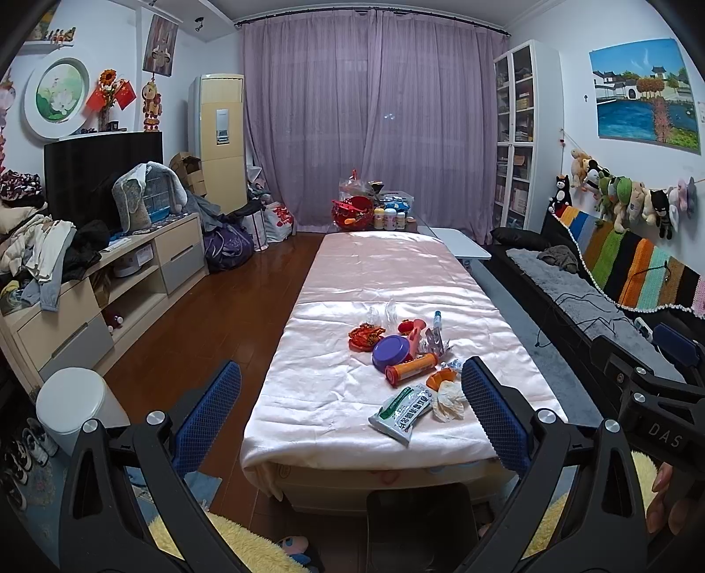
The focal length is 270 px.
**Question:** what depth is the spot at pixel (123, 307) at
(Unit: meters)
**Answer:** 1.14

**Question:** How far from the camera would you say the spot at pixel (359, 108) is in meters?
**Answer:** 2.15

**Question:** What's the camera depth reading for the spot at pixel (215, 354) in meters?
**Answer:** 1.07

